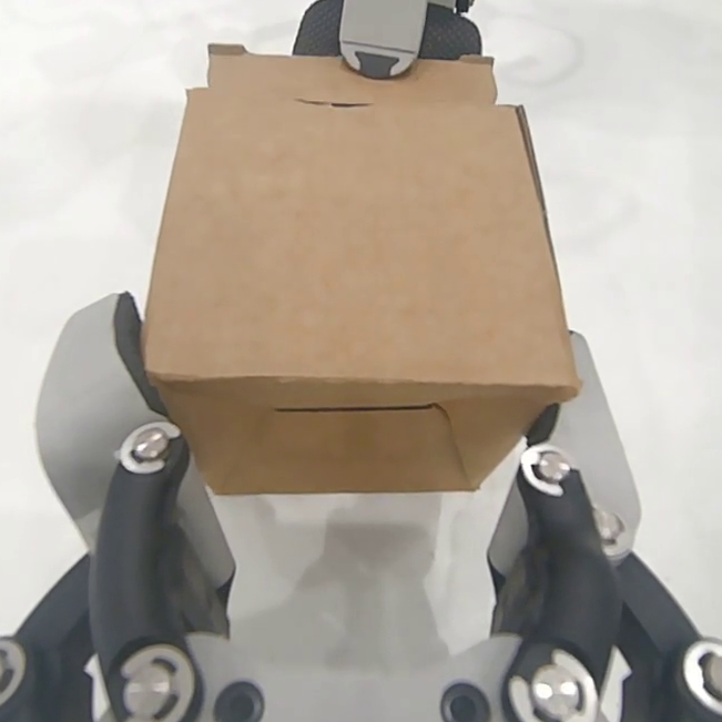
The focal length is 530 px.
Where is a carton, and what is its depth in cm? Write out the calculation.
Location: (358, 262)
Edge pixels: (152, 270), (557, 266)
Size in pixels = sqrt((557 - 152)^2 + (270 - 266)^2) = 405 px
Actual size ≈ 7.8 cm
Distance from the camera = focal length * actual size / size in pixels = 530 * 7.8 / 405 = 10.2 cm
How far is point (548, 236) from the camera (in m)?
0.108
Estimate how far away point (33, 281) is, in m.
0.191
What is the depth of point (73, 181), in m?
0.217
